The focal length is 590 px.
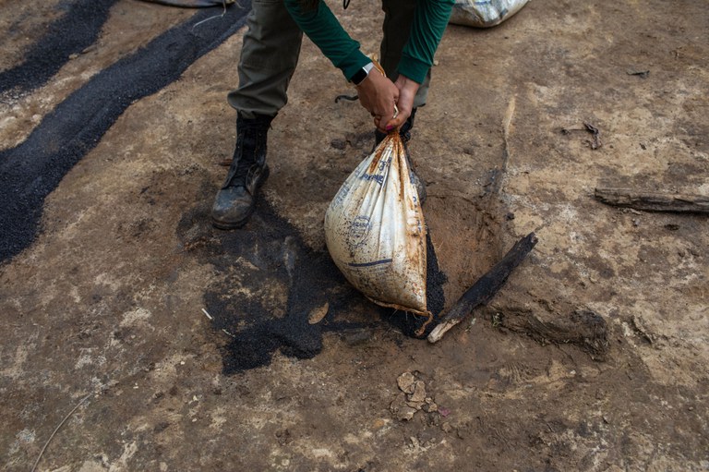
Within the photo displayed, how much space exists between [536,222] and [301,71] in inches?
72.8

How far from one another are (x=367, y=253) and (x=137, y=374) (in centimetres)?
97

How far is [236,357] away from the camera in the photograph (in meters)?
2.23

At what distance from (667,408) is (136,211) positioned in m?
2.39

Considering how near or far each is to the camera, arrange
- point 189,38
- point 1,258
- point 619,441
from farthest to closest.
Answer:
point 189,38
point 1,258
point 619,441

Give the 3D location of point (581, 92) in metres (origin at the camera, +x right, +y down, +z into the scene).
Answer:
(1.37, -0.86, 3.55)

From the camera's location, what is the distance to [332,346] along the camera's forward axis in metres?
2.28

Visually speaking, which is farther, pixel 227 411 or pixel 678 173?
pixel 678 173

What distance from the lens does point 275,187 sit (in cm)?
297

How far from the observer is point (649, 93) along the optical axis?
11.5 ft

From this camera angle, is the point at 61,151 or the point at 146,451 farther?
the point at 61,151

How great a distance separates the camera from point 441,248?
265 centimetres

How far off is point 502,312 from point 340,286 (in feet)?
2.21

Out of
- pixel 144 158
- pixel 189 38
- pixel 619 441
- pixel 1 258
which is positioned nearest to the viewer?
pixel 619 441

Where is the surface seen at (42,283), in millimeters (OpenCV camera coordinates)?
(-1332, 201, 2520)

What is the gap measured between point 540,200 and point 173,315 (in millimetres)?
1759

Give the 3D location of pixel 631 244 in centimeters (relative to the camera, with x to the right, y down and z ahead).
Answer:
(123, 4, 261)

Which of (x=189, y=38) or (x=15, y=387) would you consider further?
(x=189, y=38)

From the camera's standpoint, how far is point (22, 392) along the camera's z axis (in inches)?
84.2

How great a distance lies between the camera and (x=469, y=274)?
2.55m

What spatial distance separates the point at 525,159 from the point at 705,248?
0.93m

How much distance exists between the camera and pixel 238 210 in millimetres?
2752

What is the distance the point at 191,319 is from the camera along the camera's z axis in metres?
2.37
